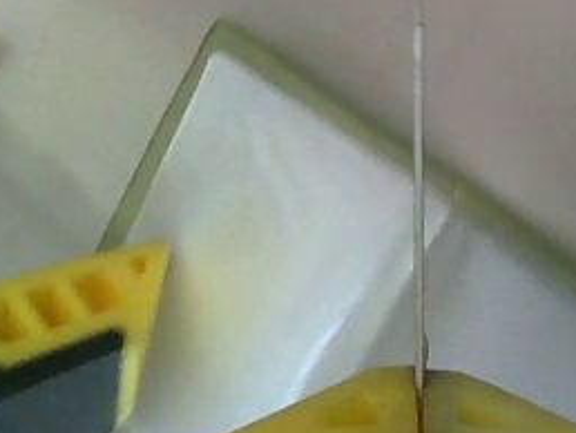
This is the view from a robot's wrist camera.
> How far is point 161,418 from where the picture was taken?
25.0cm
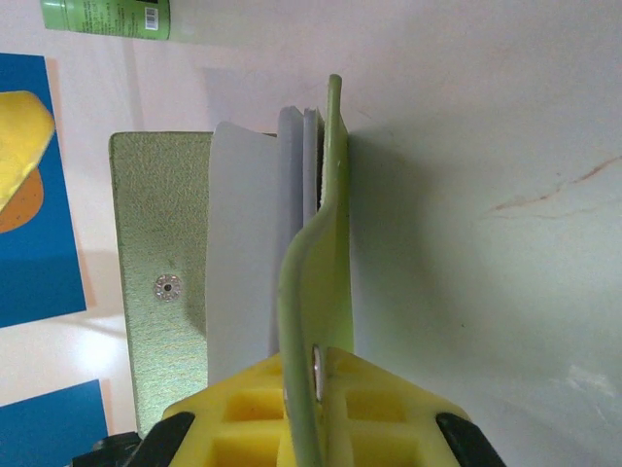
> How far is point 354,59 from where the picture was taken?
14.0cm
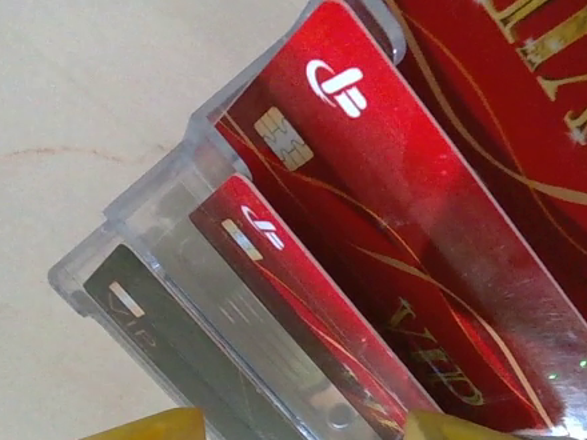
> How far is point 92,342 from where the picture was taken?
15.7cm
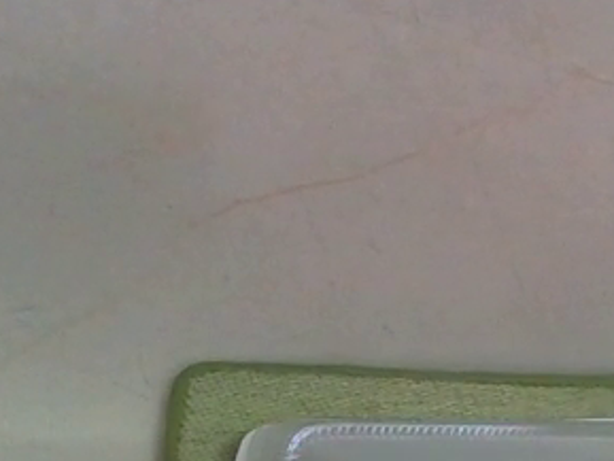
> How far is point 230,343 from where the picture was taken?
10.1cm
